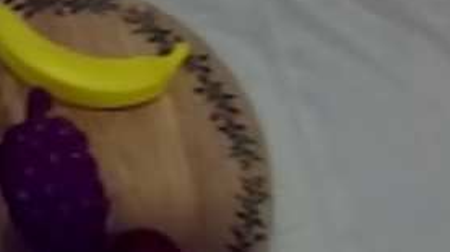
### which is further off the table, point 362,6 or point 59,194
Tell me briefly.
It's point 59,194.

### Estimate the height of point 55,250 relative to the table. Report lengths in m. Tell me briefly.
It's 0.034m up.

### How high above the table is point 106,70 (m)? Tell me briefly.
Its height is 0.029m.

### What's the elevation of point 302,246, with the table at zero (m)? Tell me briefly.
Its height is 0.000m.

